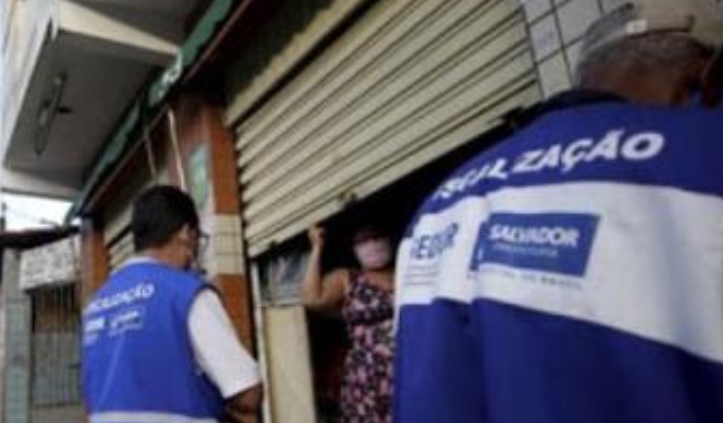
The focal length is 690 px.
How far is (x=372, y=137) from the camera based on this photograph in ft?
11.3

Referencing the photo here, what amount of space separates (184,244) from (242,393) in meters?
0.58

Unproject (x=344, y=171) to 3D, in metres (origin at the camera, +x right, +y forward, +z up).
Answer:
(-0.10, 3.61, 0.20)

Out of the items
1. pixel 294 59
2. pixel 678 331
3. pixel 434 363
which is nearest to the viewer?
pixel 678 331

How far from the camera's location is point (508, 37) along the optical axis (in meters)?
2.68

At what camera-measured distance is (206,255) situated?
457 centimetres

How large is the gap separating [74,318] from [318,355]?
4693 millimetres

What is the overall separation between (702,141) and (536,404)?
0.34m

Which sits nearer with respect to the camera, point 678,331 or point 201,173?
point 678,331

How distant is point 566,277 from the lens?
862 mm

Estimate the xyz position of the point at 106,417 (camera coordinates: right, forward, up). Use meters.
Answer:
(-0.74, 1.90, -0.60)

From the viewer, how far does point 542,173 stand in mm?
929

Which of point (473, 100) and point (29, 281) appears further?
point (29, 281)

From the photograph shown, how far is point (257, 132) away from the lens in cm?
452

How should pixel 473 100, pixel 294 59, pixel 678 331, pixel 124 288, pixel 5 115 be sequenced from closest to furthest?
pixel 678 331 < pixel 124 288 < pixel 473 100 < pixel 294 59 < pixel 5 115

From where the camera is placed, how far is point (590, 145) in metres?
0.90

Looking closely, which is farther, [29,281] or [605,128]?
[29,281]

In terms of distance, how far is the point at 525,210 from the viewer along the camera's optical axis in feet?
3.07

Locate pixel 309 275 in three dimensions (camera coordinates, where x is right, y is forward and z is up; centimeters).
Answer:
(-29, 377, -35)

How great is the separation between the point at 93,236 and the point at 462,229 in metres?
6.89

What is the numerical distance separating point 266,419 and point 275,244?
1.06 meters

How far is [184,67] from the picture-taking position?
436cm

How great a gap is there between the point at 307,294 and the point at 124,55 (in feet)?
7.93
